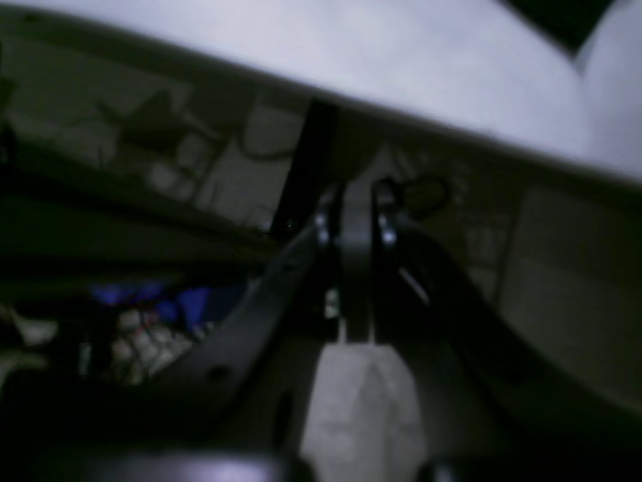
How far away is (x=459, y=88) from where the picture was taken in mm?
163

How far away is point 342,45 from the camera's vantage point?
0.17 meters

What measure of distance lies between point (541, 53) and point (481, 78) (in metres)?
0.03

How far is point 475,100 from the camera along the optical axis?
0.16 metres

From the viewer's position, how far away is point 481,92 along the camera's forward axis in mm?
162

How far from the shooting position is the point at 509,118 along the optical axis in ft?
0.53

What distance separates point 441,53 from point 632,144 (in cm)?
9.9

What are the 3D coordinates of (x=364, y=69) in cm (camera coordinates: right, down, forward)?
(2.0, -7.9, 16.7)

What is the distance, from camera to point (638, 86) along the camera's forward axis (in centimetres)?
15.3

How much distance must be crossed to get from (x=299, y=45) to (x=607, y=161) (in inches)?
5.99

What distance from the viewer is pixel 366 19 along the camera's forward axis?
0.17m

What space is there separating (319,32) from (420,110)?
59 mm

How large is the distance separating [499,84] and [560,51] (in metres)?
0.03

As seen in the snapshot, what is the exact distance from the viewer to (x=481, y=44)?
16.2 centimetres

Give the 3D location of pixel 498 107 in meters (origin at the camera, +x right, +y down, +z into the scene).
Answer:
(0.082, -0.062, 0.161)

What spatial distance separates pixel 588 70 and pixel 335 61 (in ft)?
0.39

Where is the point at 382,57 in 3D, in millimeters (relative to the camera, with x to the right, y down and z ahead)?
(29, -84, 166)

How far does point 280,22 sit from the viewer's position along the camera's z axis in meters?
0.17
